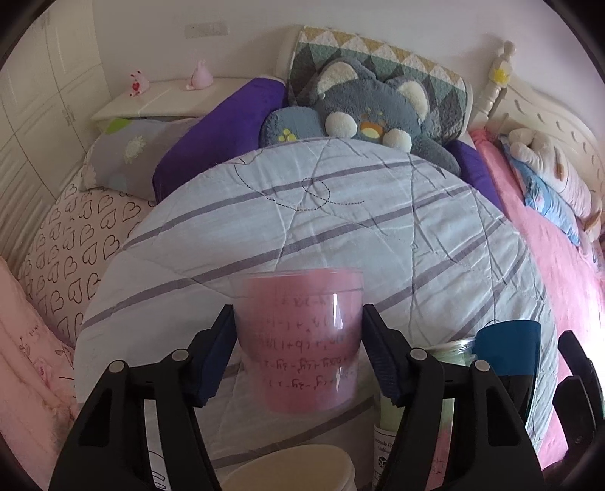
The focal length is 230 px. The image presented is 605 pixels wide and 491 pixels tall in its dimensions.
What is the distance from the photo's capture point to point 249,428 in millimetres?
113

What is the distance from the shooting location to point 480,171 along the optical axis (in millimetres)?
552

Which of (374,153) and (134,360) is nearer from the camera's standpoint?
(134,360)

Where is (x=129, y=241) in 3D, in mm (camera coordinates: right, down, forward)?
(-154, -6, 173)

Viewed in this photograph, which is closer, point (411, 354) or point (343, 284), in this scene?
point (411, 354)

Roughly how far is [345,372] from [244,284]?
5.8 centimetres

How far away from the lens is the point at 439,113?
623mm

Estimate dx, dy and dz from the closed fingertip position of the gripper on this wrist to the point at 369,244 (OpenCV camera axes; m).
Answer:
(0.061, -0.038, 0.060)

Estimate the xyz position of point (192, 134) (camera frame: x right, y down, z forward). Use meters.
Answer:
(-0.256, -0.279, 0.478)

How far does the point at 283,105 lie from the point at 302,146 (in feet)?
2.003

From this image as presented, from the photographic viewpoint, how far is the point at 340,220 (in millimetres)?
200

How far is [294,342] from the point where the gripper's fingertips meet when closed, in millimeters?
47

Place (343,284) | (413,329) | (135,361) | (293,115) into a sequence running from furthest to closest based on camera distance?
(293,115), (413,329), (135,361), (343,284)

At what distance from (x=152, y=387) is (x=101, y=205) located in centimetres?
101.1

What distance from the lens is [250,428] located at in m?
0.113

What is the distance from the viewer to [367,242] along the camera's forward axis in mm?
191

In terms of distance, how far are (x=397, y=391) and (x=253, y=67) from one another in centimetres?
122.7

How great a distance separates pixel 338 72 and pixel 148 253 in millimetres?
747

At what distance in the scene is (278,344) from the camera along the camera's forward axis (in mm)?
85

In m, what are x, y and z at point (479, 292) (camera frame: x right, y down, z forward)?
(0.181, 0.043, 0.176)

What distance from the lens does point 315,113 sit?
647 mm

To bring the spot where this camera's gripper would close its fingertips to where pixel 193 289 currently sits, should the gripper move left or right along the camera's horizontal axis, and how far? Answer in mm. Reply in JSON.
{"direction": "left", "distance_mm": 75}

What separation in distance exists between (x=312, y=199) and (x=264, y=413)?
0.582 ft

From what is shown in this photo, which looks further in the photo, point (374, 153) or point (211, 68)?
point (211, 68)

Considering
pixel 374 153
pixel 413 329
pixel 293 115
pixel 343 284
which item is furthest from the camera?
pixel 293 115

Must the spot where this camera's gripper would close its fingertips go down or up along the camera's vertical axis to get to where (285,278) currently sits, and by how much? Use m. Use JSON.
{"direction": "up", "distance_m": 0.024}

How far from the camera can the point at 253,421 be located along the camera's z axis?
11.6cm
